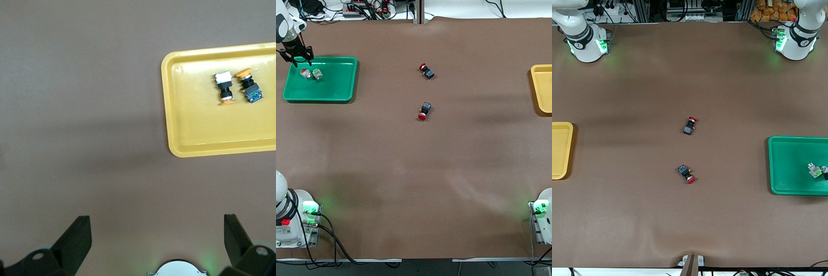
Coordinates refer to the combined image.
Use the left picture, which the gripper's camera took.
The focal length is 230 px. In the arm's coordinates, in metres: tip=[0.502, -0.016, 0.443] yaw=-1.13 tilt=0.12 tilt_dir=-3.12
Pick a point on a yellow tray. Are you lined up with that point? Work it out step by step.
Yellow tray: pixel (188, 112)
Where the gripper would land: (174, 122)
Error right in the image ~ 0.035 m
Error up in the image ~ 0.023 m
Image right, in the arm's axes = (cos(yaw), sin(yaw)) = (cos(-1.13), sin(-1.13)) = (0.427, -0.904)
Image up, in the arm's axes = (-sin(yaw), cos(yaw)) = (0.904, 0.427)
Move = error right * image right + error up * image up = 0.035 * (0.427, -0.904) + 0.023 * (0.904, 0.427) = (0.036, -0.022) m
Target = tip + move = (0.502, -0.016) + (0.036, -0.022) = (0.538, -0.038) m
Distance to move = sqrt(0.036**2 + (-0.022)**2) = 0.042 m
Lined up (within 0.02 m)? 0.042 >= 0.02, so no
